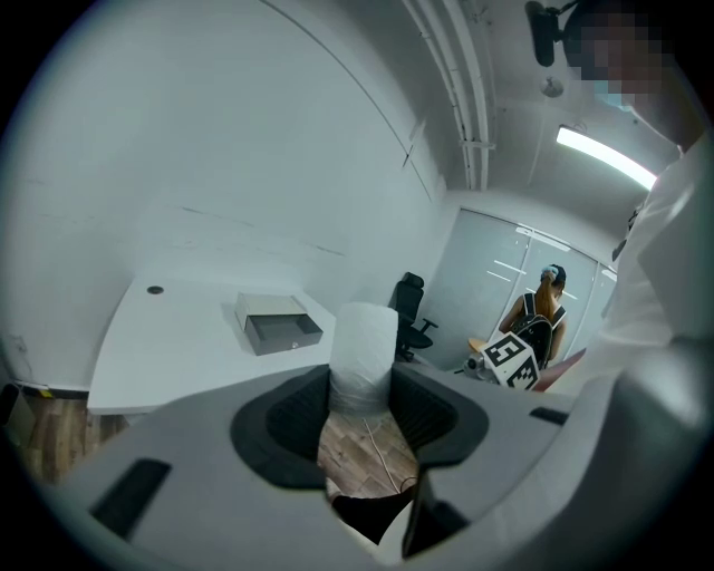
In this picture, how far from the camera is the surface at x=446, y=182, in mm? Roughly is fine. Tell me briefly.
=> Looking through the camera, the surface at x=446, y=182 is about 2142 millimetres away.
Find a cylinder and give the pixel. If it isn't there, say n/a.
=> x=364, y=351
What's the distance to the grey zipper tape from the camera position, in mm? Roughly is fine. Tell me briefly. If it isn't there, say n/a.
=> n/a
